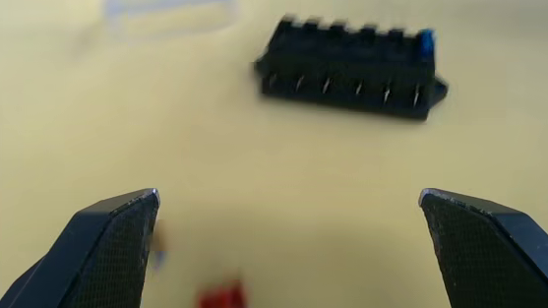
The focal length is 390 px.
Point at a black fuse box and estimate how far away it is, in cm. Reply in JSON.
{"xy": [368, 69], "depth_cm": 19.6}
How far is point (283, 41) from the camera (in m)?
0.211
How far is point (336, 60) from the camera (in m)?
0.198
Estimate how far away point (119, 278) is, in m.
0.075
